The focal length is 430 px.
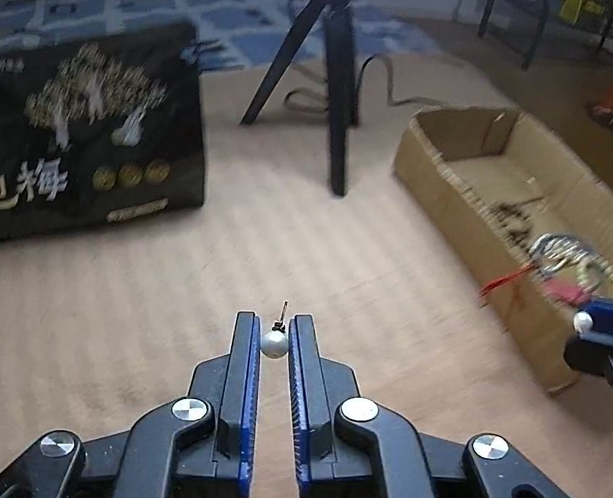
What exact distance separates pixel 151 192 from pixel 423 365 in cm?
22.7

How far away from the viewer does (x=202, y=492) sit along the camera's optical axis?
0.225 feet

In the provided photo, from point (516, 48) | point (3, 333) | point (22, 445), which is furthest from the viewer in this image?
point (516, 48)

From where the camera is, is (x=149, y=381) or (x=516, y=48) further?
(x=516, y=48)

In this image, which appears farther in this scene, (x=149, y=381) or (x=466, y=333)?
(x=466, y=333)

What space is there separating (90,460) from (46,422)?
0.609 ft

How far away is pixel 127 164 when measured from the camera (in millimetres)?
279

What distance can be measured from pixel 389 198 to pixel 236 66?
0.303m

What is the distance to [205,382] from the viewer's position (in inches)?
3.59

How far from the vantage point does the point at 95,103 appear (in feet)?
0.811

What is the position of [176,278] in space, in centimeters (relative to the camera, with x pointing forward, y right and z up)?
(28.7, -9.0, -2.1)

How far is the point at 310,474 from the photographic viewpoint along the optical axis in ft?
0.224

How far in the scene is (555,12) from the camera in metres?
1.574

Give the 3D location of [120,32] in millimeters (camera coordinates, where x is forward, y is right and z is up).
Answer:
(222, -115, 134)

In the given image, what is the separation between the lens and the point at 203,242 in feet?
1.026

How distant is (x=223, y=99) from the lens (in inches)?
17.77

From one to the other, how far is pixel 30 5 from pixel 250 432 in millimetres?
988

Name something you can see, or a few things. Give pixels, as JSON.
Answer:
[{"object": "slightly blurred cardboard box", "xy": [470, 191]}]
